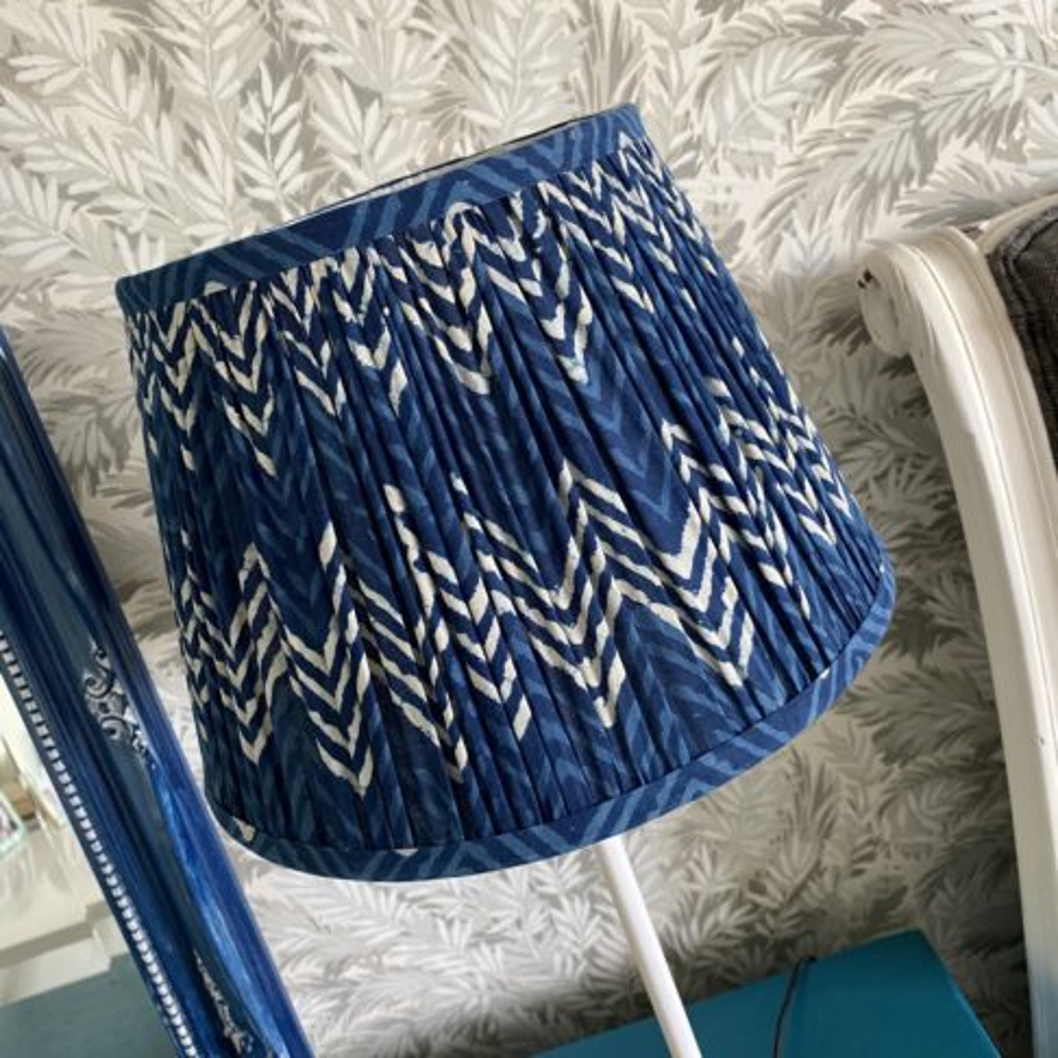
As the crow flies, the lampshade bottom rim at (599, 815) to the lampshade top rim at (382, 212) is 25.1 centimeters.
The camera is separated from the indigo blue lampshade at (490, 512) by 76.3 centimeters.
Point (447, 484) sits 76.2 centimeters from the camera.
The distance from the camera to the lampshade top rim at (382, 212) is 74.9 centimeters.
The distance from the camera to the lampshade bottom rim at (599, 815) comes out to 76.6 centimeters.
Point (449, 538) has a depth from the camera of 76.1 centimeters.
